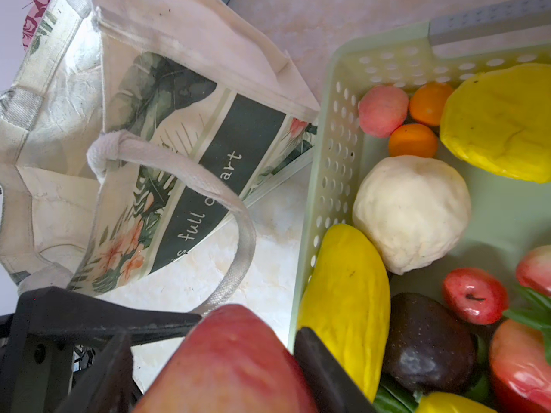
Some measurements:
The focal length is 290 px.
pixel [473, 186] depth estimate (cm): 25.6
pixel [22, 66] depth from viewpoint (cm): 24.0
depth of pixel [419, 198] (cm): 21.4
pixel [440, 396] camera range (cm): 20.5
nearest to cam (pixel [522, 143]|pixel [236, 365]): pixel [236, 365]
depth to pixel [397, 337] (cm): 22.1
